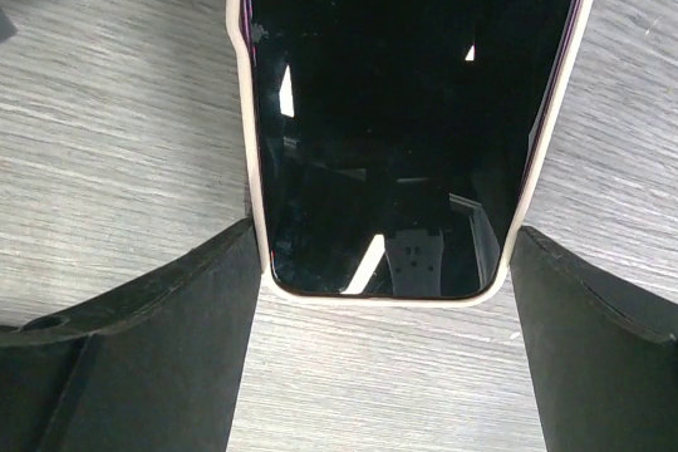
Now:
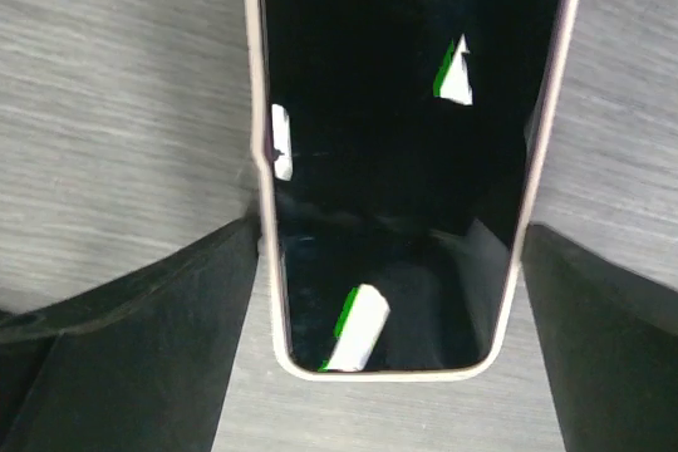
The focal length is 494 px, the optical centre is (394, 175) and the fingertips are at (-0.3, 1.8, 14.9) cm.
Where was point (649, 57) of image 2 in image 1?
[670, 146]
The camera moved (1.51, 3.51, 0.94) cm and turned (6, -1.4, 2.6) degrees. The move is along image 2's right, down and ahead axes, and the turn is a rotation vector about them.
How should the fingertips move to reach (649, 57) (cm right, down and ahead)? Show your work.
In image 1: (670, 146)
Lens distortion: small
With the camera's turn undone = (670, 146) rotated by (-6, 1.4, -2.6) degrees = (685, 185)
Disparity in y = 185 - 57 = 128 px
Pixels from centre = 185 - 175 = 10 px
Depth = (focal length · move down - pixels from centre · move ahead) / disparity = (494 · 3.51 - 10 · 0.94) / 128 = (1733.94 - 9.4) / 128 = 1724.54 / 128 = 13.5 cm
Right of the camera = (x - centre x) · depth / focal length = (649 - 394) · 13.5 / 494 = 7.0 cm
Down from the camera = (y - centre y) · depth / focal length = (57 - 175) · 13.5 / 494 = -3.2 cm
Offset = (right, down, depth) - fingertips = (7.0, -3.2, 13.5) - (-0.3, 1.8, 14.9) = (7.3, -5.0, -1.4) cm
Would closing now pinch that exact spot? no
